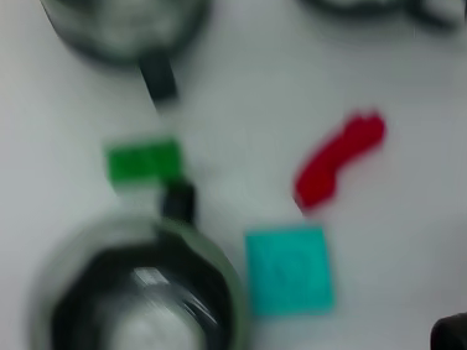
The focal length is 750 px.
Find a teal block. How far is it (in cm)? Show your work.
Pixel: (290, 276)
Edge pixels: (285, 229), (293, 313)
Size in pixels = sqrt((293 - 285)^2 + (313 - 229)^2) = 84 px
Real size: about 3.4 cm
Depth = focal length * real size / size in pixels = 750 * 3.4 / 84 = 30.4 cm
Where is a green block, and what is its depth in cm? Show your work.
Pixel: (144, 161)
Edge pixels: (107, 167), (181, 159)
Size in pixels = sqrt((181 - 107)^2 + (167 - 159)^2) = 74 px
Real size: about 3.2 cm
Depth = focal length * real size / size in pixels = 750 * 3.2 / 74 = 32.4 cm
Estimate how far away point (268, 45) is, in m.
0.341
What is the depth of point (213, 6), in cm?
35.0
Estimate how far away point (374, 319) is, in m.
0.291
